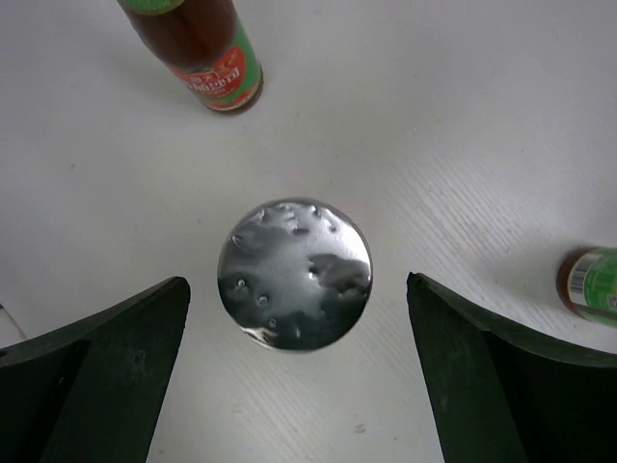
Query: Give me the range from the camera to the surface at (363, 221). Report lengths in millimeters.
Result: approximately 285 millimeters
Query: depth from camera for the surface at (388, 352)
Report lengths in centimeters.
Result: approximately 28.2 centimeters
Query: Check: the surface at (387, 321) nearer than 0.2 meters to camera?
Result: no
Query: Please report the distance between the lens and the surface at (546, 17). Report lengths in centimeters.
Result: approximately 27.7 centimeters
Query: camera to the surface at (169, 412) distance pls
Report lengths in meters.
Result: approximately 0.293 meters
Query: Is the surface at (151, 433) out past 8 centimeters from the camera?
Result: yes
